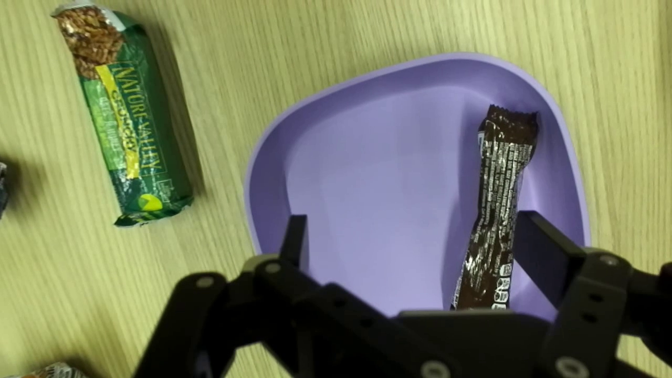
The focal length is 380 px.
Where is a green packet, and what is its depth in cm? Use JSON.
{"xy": [106, 37], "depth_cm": 21.9}
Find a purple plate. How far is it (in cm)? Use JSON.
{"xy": [365, 161], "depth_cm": 24.0}
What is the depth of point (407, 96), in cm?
23.0
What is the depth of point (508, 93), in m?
0.22
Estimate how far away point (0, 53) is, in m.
0.24
